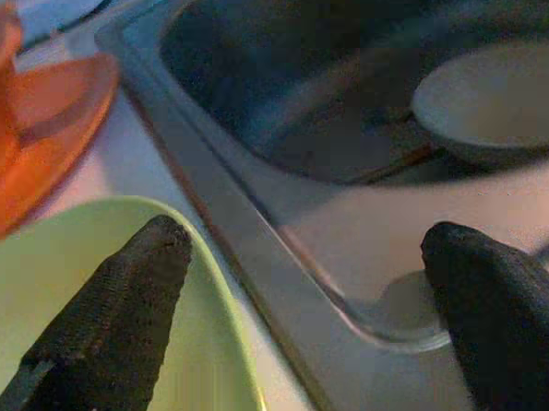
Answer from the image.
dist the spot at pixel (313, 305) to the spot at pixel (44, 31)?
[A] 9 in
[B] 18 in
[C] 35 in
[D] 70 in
[B] 18 in
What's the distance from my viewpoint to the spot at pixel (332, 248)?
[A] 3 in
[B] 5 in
[B] 5 in
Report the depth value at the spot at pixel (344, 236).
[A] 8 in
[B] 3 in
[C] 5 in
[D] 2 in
[C] 5 in
